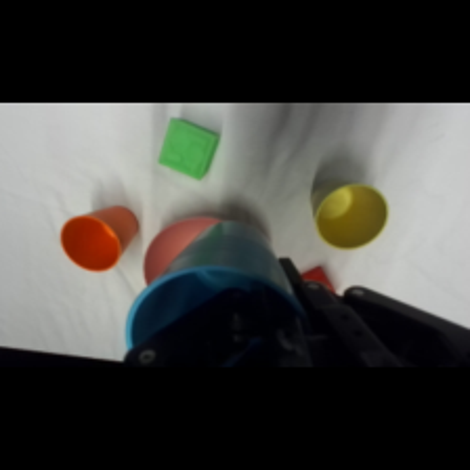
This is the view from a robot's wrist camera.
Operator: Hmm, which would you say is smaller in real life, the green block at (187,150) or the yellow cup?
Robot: the green block
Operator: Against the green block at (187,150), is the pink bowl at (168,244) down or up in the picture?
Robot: down
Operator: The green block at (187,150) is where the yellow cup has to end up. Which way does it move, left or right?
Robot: left
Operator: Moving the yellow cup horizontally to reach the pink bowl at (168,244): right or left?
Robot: left
